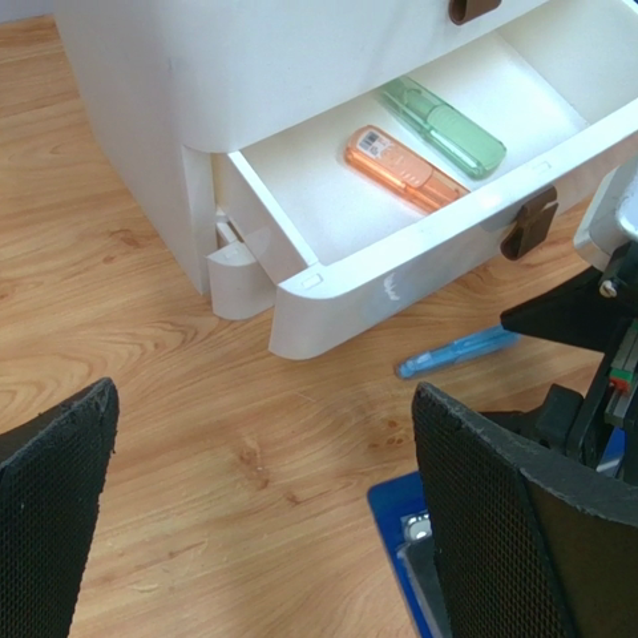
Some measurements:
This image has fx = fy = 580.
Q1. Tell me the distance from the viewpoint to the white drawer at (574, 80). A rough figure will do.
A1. I'd estimate 35 centimetres.

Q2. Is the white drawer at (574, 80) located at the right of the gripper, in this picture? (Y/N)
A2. Y

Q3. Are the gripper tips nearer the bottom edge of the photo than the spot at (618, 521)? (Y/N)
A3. N.

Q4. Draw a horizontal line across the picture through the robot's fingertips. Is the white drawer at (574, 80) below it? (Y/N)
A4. N.

